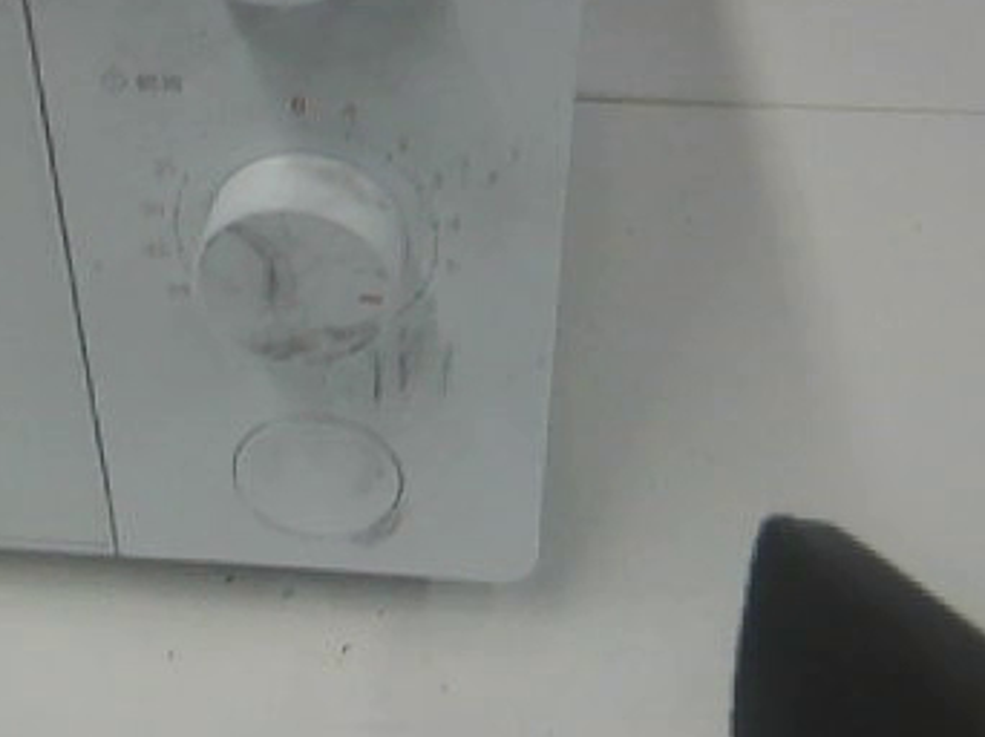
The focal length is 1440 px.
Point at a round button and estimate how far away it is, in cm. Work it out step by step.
Pixel: (324, 479)
Opposite edges: (237, 477), (401, 477)
Size in the image = 401 − 237 = 164 px
Actual size ≈ 3.5 cm
Depth = focal length × actual size / size in the image = 1440 × 3.5 / 164 = 30.7 cm
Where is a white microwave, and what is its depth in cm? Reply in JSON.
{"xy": [4, 44], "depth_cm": 24.9}
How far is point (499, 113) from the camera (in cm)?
24.5
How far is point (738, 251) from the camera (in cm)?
45.0
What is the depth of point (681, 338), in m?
0.415
